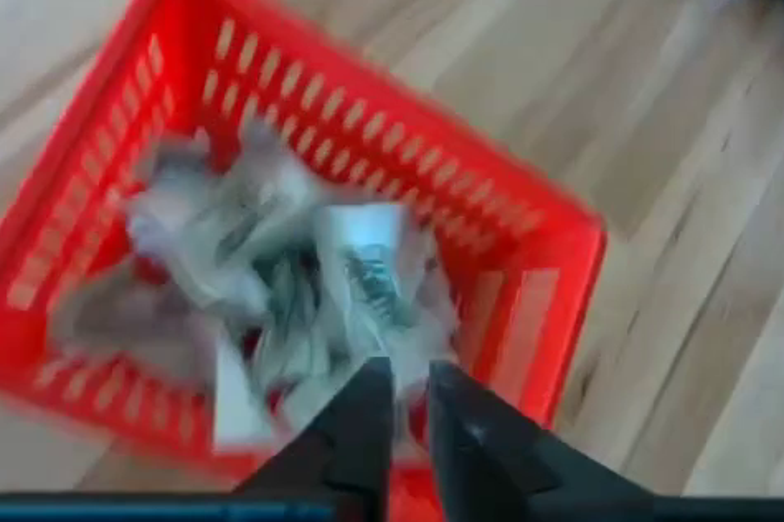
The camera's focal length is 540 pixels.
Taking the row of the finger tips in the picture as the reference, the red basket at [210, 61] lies above it.
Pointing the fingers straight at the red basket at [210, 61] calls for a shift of 5.7 centimeters to the left and 6.7 centimeters up.
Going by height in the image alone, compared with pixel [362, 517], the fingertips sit higher.
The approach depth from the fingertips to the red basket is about 7.4 centimeters.
